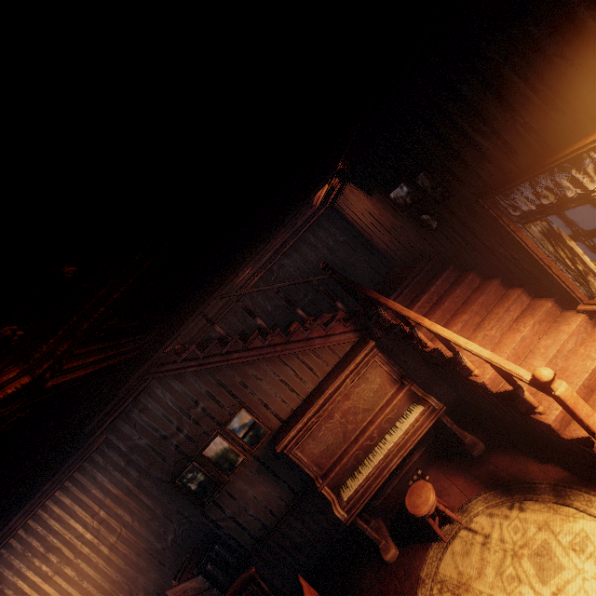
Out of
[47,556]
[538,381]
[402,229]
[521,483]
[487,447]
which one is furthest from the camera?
[47,556]

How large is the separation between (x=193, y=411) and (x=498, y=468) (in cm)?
408

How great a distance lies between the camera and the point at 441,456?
423 centimetres

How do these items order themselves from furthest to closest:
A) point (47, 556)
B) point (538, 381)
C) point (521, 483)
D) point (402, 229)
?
point (47, 556) → point (402, 229) → point (521, 483) → point (538, 381)

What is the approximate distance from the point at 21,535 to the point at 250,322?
18.3 feet

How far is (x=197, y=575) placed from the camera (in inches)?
176

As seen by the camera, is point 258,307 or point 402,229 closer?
point 402,229

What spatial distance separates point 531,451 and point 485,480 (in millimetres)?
617

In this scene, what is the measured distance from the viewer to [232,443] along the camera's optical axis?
4520mm

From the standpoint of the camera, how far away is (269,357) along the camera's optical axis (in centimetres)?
460

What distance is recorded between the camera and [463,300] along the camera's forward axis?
4.15m

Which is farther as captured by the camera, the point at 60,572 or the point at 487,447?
the point at 60,572

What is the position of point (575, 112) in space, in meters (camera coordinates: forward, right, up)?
(2.01, 1.87, 1.26)

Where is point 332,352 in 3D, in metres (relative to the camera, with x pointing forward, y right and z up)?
(4.75, 0.56, -0.87)

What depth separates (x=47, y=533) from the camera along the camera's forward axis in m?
5.44

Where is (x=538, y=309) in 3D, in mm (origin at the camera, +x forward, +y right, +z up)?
(3465, 2799, -135)

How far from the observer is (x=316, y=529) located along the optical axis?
4609mm

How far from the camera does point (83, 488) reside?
18.1ft

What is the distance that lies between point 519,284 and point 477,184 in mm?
1557

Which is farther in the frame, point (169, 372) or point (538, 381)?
point (169, 372)

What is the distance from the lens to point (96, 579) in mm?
5496

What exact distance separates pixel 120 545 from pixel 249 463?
3430mm

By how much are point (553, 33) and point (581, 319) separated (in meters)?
2.71
